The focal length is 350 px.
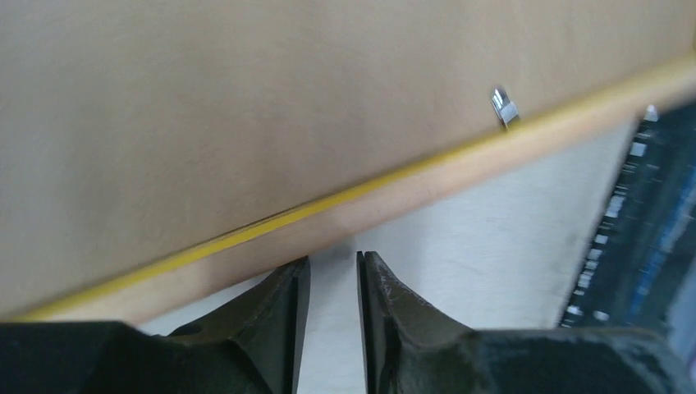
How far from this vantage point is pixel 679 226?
0.772 ft

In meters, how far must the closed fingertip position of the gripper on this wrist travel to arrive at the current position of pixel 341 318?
0.04

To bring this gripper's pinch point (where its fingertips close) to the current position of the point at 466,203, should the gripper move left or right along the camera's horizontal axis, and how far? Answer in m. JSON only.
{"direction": "right", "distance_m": 0.063}

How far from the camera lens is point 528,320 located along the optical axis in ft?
0.73

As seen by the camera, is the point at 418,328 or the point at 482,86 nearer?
the point at 418,328

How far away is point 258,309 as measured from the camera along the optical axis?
8.4cm

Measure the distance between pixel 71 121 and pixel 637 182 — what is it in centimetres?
27.9

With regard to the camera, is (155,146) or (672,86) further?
(672,86)

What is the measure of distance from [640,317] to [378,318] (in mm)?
281

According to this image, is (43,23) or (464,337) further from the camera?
(43,23)

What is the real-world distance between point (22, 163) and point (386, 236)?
13.2 cm

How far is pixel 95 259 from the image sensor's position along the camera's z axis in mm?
124

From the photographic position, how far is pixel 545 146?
178 mm

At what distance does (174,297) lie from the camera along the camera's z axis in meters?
0.13

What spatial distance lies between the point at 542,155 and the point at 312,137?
120 mm

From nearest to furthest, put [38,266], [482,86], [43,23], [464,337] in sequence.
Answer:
[464,337] < [43,23] < [38,266] < [482,86]

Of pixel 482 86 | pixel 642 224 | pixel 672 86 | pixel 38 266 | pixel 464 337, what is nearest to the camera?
pixel 464 337

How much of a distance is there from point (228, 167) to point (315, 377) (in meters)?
0.12

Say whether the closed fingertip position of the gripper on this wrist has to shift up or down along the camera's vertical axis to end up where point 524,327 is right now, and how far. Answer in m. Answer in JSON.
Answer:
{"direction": "down", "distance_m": 0.056}

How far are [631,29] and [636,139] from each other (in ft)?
0.20

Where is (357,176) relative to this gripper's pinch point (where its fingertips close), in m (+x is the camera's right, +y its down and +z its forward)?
(0.010, -0.035, 0.001)

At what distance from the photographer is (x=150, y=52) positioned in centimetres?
10.7

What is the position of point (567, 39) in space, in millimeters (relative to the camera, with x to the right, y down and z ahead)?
(103, -77, 167)

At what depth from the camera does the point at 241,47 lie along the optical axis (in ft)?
0.38

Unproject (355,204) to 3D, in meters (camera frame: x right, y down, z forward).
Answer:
(0.001, 0.002, 0.147)

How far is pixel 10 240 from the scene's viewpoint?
11.3 centimetres

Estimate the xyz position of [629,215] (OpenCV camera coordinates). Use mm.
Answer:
(173, 9, 219)
